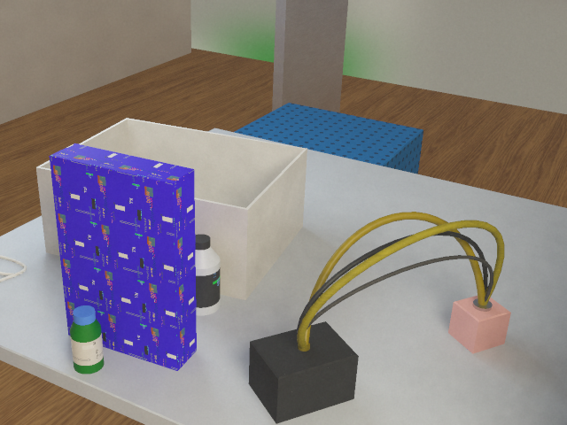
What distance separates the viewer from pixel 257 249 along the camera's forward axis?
123.2 cm

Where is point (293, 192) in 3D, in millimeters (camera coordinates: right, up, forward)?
(19, 38, 1373)

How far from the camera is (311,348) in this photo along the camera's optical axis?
983 mm

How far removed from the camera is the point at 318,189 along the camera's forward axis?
164.7 cm

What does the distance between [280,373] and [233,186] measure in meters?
0.625

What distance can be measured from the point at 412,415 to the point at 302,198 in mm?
563

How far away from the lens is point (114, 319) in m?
1.058

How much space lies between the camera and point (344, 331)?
115.5 centimetres

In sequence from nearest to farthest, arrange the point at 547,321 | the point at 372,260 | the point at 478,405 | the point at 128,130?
the point at 372,260 → the point at 478,405 → the point at 547,321 → the point at 128,130

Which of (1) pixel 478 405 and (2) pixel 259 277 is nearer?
(1) pixel 478 405

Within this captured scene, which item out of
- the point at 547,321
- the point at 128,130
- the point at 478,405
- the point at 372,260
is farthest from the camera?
the point at 128,130

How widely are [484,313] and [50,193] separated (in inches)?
29.92

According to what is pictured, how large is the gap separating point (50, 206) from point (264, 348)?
1.754 ft

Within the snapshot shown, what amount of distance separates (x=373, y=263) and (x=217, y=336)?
33.0 cm

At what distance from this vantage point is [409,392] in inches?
40.47

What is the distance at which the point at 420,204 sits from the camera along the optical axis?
5.254ft

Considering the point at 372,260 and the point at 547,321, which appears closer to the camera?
the point at 372,260

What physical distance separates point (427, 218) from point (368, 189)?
619mm

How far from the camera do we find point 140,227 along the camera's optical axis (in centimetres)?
96.9

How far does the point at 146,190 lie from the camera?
0.940 m

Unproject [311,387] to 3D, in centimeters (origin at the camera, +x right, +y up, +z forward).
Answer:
(3.7, -23.1, 95.9)

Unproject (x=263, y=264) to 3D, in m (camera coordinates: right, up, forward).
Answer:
(-0.035, -0.091, 1.280)

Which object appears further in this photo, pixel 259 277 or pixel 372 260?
pixel 259 277
